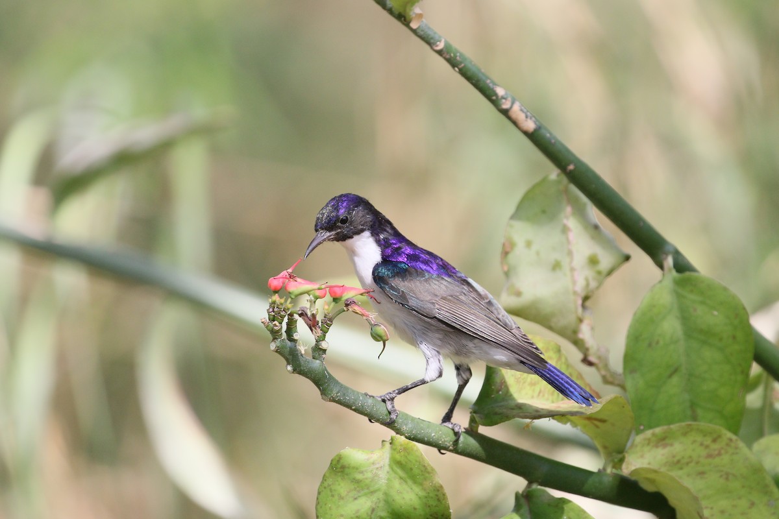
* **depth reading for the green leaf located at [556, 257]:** 48 cm
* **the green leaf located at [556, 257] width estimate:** 5 cm
